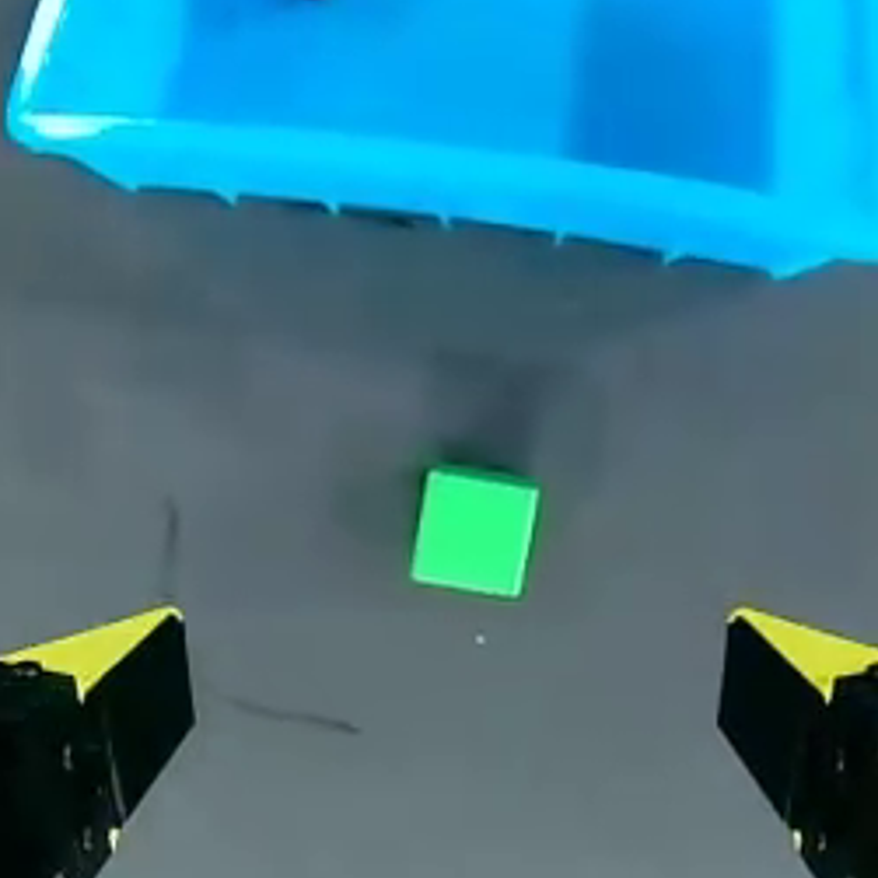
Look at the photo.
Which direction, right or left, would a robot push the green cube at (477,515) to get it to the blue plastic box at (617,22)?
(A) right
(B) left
A
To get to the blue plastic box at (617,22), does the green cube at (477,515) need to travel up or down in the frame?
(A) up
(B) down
A
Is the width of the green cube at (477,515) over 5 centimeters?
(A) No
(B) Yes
A
